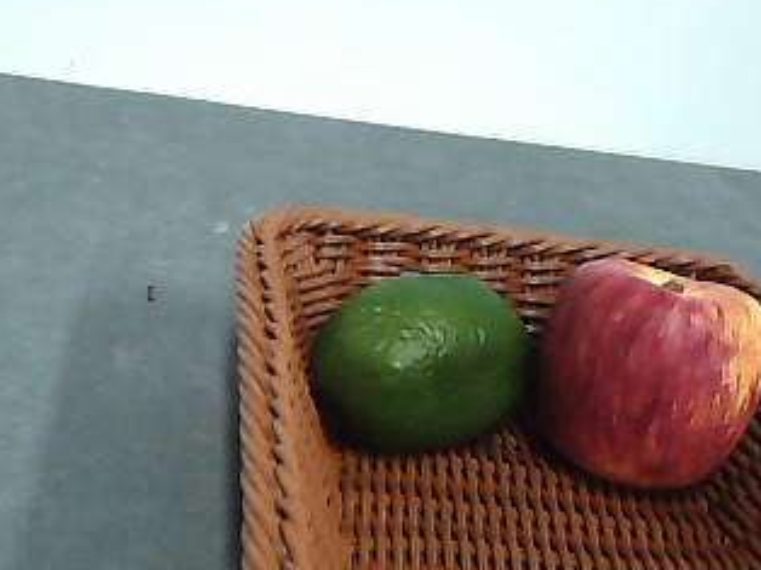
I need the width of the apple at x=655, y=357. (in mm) 68 millimeters
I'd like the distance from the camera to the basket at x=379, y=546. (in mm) 327 millimeters
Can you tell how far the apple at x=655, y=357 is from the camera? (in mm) 336 millimeters
